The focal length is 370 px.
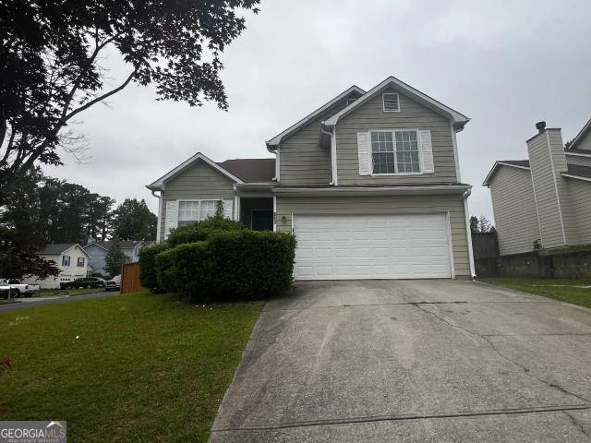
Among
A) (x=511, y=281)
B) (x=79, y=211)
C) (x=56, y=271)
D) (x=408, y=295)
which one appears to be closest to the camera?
(x=56, y=271)

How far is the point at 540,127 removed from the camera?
1628 cm

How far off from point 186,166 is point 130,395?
11.4 meters

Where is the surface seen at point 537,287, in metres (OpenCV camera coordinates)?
(6.70, 1.82, 10.11)

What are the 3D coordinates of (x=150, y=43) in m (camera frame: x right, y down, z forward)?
(-1.94, -2.37, 4.88)

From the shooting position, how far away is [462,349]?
4.99 meters

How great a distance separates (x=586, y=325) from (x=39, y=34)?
875 cm

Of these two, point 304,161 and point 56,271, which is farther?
point 304,161

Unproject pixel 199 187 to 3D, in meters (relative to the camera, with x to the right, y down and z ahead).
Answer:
(-3.78, -1.32, 14.33)

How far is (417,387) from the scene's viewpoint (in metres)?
3.96

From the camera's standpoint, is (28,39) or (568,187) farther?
(568,187)

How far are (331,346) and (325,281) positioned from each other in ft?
19.5

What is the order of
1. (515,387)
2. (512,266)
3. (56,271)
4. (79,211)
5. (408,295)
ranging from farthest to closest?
(79,211), (512,266), (408,295), (56,271), (515,387)

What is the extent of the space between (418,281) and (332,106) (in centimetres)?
804

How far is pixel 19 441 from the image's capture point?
3244mm

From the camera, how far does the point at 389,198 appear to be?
1198 cm

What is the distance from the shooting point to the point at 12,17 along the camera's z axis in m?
3.82

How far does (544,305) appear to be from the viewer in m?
7.54

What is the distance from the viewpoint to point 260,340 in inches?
225

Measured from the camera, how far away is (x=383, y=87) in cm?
1292

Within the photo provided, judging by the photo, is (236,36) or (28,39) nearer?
(28,39)

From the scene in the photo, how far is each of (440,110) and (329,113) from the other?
14.2 feet

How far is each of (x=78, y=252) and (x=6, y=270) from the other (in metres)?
50.2
